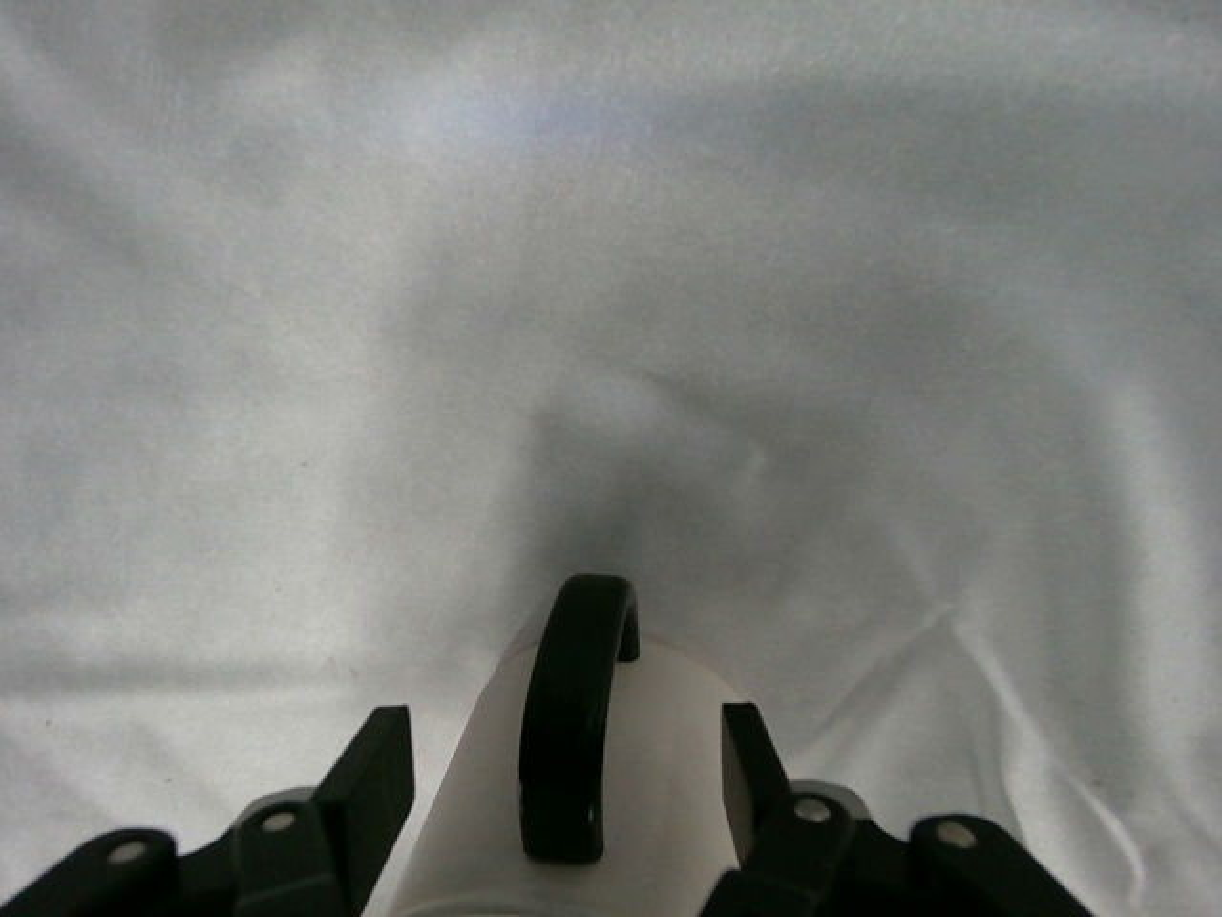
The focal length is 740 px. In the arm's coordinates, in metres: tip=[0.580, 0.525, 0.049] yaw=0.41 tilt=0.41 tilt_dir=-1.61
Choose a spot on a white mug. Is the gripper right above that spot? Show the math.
White mug: at (573, 803)
Where the gripper would land: (567, 730)
Gap right in the picture ≈ 0.009 m
Gap up in the picture ≈ 0.018 m, ignoring height (the point only appears below the landing spot because of the viewpoint)
Picture right, in the arm's axes = (cos(yaw), sin(yaw)) = (cos(0.41), sin(0.41)) = (0.917, 0.399)
Picture up, in the arm's axes = (-sin(yaw), cos(yaw)) = (-0.399, 0.917)
Move = gap right × picture right + gap up × picture up = 0.009 × (0.917, 0.399) + 0.018 × (-0.399, 0.917) = (0.001, 0.020) m
New position = tip + move = (0.580, 0.525) + (0.001, 0.020) = (0.581, 0.545) m
Length of the move = √(0.001² + 0.020²) = 0.02002 m
Lined up (within 0.02 m)? 0.02002 ≥ 0.02, so no
